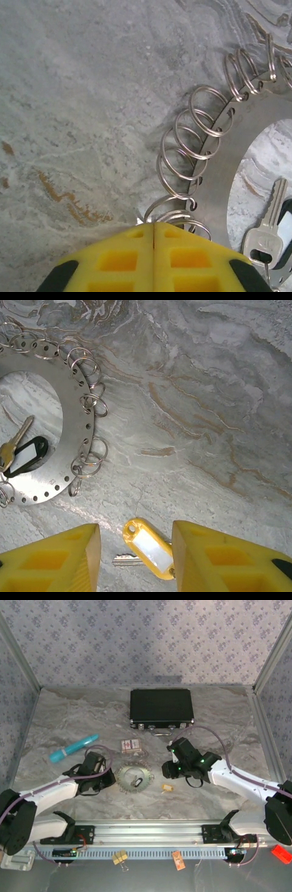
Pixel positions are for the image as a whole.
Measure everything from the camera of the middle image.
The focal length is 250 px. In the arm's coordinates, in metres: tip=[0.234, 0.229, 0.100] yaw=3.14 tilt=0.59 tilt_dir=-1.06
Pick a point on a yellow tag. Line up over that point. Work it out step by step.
Yellow tag: pixel (149, 548)
Going straight down, the gripper lands at: (173, 497)
Error right in the picture ≈ -0.018 m
Error up in the picture ≈ -0.036 m
Picture right, in the arm's axes = (cos(yaw), sin(yaw)) = (cos(3.14), sin(3.14)) = (-1.000, 0.002)
Picture up, in the arm's axes = (-sin(yaw), cos(yaw)) = (-0.002, -1.000)
Move = error right · picture right + error up · picture up = -0.018 · (-1.000, 0.002) + (-0.036) · (-0.002, -1.000) = (0.018, 0.036) m
Target = tip + move = (0.234, 0.229) + (0.018, 0.036) = (0.252, 0.265) m
Length of the move = √(0.018² + 0.036²) = 0.040 m
Already lined up (within 0.02 m)? 0.040 ≥ 0.02, so no
